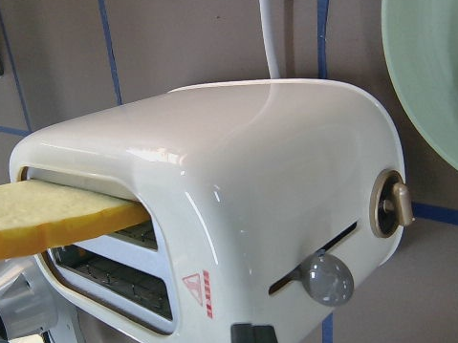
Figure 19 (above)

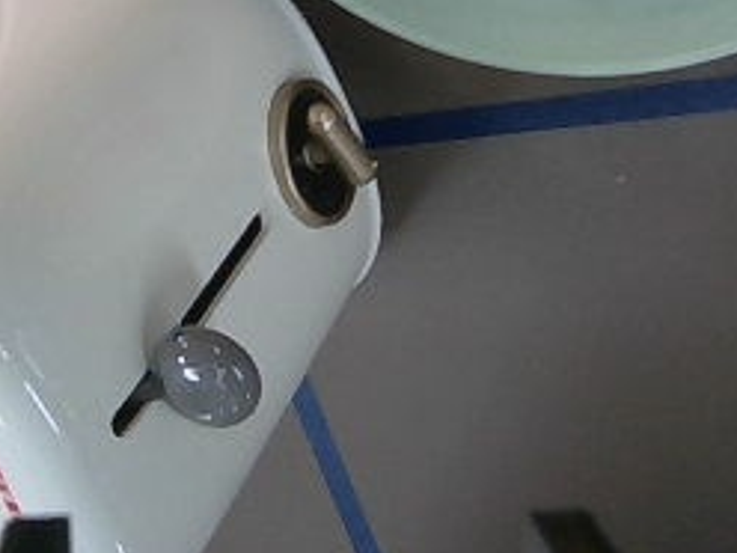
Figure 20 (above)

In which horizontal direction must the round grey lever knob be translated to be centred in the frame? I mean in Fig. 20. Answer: right
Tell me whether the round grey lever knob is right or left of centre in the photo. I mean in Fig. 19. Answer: right
